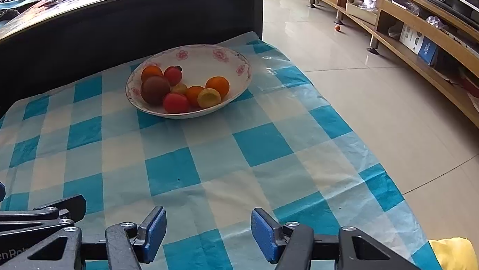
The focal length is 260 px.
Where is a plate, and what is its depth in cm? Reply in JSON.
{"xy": [201, 62], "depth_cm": 41.1}
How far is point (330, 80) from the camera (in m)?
0.889
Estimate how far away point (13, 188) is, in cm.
28.4
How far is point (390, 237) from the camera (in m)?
0.201
